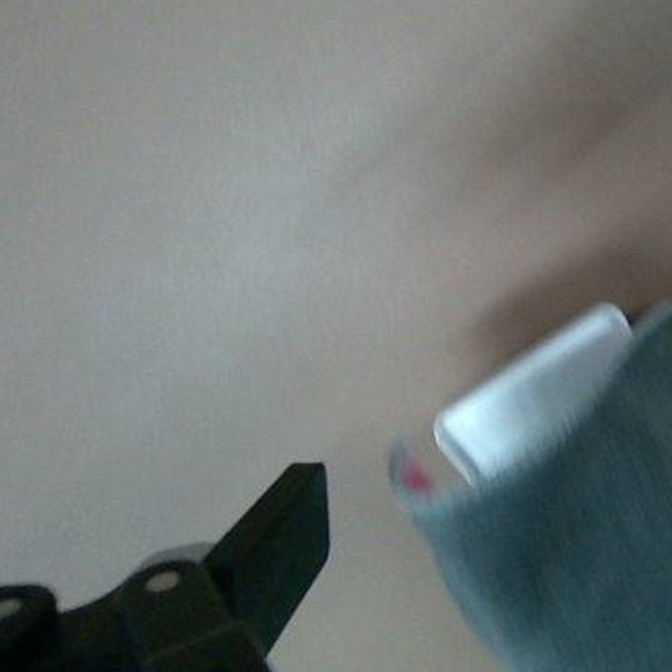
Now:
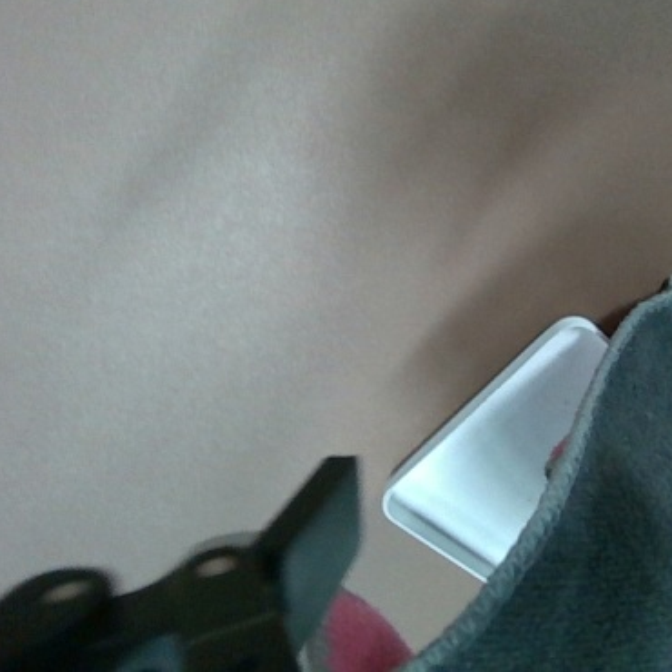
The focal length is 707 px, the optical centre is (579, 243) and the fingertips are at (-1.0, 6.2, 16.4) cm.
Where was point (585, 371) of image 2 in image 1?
[610, 350]
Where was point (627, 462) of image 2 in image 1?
[636, 411]
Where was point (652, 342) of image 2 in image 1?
[668, 337]
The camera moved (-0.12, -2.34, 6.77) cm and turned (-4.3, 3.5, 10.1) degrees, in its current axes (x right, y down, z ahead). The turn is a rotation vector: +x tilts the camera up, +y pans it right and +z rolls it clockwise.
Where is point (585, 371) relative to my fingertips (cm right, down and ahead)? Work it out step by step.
In image 1: (610, 350)
Lens distortion: small
Without the rotation = (610, 350) rotated by (4.3, -3.5, -10.1) degrees = (580, 293)
Shift in y = 293 - 371 = -78 px
Pixels from centre = 293 - 243 = 50 px
Depth = (focal length * move down - pixels from centre * move ahead) / shift = (707 * (-2.34) - 50 * 6.77) / (-78) = (-1654.38 - 338.5) / (-78) = -1992.88 / (-78) = 25.5 cm
Right of the camera = (x - centre x) * depth / focal length = (585 - 579) * 25.5 / 707 = 0.2 cm
Down from the camera = (y - centre y) * depth / focal length = (371 - 243) * 25.5 / 707 = 4.6 cm
Offset = (right, down, depth) - fingertips = (0.2, 4.6, 25.5) - (-1.0, 6.2, 16.4) = (1.2, -1.6, 9.1) cm
Between the fingers? no
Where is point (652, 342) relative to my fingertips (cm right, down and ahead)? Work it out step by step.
In image 1: (668, 337)
Lens distortion: small
Without the rotation = (668, 337) rotated by (4.3, -3.5, -10.1) degrees = (634, 270)
Shift in y = 270 - 342 = -72 px
Pixels from centre = 270 - 243 = 27 px
Depth = (focal length * move down - pixels from centre * move ahead) / shift = (707 * (-2.34) - 27 * 6.77) / (-72) = (-1654.38 - 182.79) / (-72) = -1837.17 / (-72) = 25.5 cm
Right of the camera = (x - centre x) * depth / focal length = (652 - 579) * 25.5 / 707 = 2.6 cm
Down from the camera = (y - centre y) * depth / focal length = (342 - 243) * 25.5 / 707 = 3.6 cm
Offset = (right, down, depth) - fingertips = (2.6, 3.6, 25.5) - (-1.0, 6.2, 16.4) = (3.6, -2.6, 9.1) cm
Between the fingers? no
